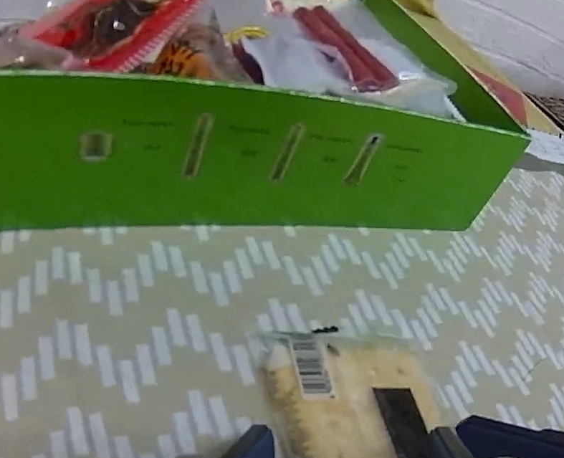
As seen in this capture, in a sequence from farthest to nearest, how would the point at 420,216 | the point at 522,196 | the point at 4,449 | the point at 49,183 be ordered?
the point at 522,196, the point at 420,216, the point at 49,183, the point at 4,449

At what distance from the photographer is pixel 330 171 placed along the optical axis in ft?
0.739

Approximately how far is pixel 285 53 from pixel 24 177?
0.133 m

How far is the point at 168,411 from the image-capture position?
0.525 ft

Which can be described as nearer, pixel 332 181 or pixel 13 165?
pixel 13 165

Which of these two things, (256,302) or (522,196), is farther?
(522,196)

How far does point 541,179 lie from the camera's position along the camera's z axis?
15.37 inches

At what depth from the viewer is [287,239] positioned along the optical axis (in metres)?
0.238

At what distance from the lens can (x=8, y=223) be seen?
0.620 ft

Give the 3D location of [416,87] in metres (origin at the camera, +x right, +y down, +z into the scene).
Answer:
(0.061, -0.068, 0.241)

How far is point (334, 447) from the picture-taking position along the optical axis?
15.4cm

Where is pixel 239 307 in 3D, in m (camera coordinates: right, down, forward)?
(-0.016, 0.029, 0.200)

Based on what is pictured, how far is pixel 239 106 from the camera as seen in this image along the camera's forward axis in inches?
7.36

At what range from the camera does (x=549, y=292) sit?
27.6 cm

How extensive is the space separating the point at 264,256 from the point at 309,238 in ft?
0.092

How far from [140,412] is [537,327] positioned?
200 millimetres

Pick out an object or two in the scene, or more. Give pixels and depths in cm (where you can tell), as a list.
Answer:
- clear-wrapped cracker packet (346,406)
- green box (210,177): 20.8 cm

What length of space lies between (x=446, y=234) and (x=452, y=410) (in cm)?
11.5
